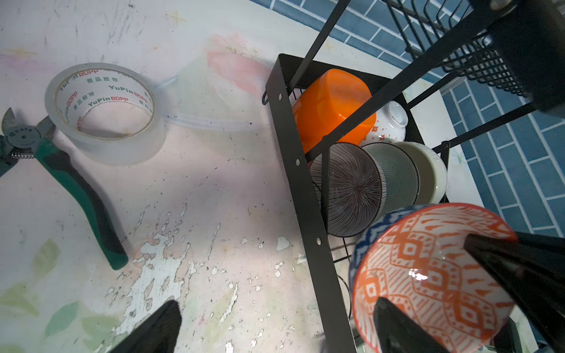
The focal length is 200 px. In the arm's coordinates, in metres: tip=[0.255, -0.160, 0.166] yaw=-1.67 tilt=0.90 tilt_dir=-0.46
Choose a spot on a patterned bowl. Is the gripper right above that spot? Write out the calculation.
Patterned bowl: at (416, 267)
Spot straight below the gripper: (216, 287)
Gap right in the picture ≈ 0.148 m
Gap up in the picture ≈ 0.018 m
Picture right, in the arm's axes = (cos(yaw), sin(yaw)) = (cos(-1.67), sin(-1.67)) = (-0.099, -0.995)
Picture up, in the arm's axes = (-sin(yaw), cos(yaw)) = (0.995, -0.099)
Move = gap right × picture right + gap up × picture up = 0.148 × (-0.099, -0.995) + 0.018 × (0.995, -0.099) = (0.003, -0.149) m
Goal = tip + move = (0.255, -0.160) + (0.003, -0.149) = (0.258, -0.309) m
Length of the move = √(0.003² + (-0.149)²) = 0.149 m
Lined up (within 0.02 m)? 0.149 ≥ 0.02, so no
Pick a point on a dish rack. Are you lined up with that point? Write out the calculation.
Dish rack: at (503, 46)
Spot straight below the gripper: (216, 287)
Gap right in the picture ≈ 0.098 m
Gap up in the picture ≈ 0.120 m
Picture right, in the arm's axes = (cos(yaw), sin(yaw)) = (cos(-1.67), sin(-1.67)) = (-0.099, -0.995)
Picture up, in the arm's axes = (-sin(yaw), cos(yaw)) = (0.995, -0.099)
Move = gap right × picture right + gap up × picture up = 0.098 × (-0.099, -0.995) + 0.120 × (0.995, -0.099) = (0.110, -0.109) m
Goal = tip + move = (0.255, -0.160) + (0.110, -0.109) = (0.365, -0.269) m
Length of the move = √(0.110² + (-0.109)²) = 0.155 m
Lined up (within 0.02 m)? 0.155 ≥ 0.02, so no
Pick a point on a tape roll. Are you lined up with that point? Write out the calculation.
Tape roll: at (89, 85)
Spot straight below the gripper: (216, 287)
Gap right in the picture ≈ -0.157 m
Gap up in the picture ≈ 0.193 m
Picture right, in the arm's axes = (cos(yaw), sin(yaw)) = (cos(-1.67), sin(-1.67)) = (-0.099, -0.995)
Picture up, in the arm's axes = (-sin(yaw), cos(yaw)) = (0.995, -0.099)
Move = gap right × picture right + gap up × picture up = -0.157 × (-0.099, -0.995) + 0.193 × (0.995, -0.099) = (0.208, 0.137) m
Goal = tip + move = (0.255, -0.160) + (0.208, 0.137) = (0.463, -0.023) m
Length of the move = √(0.208² + 0.137²) = 0.249 m
Lined up (within 0.02 m)? 0.249 ≥ 0.02, so no
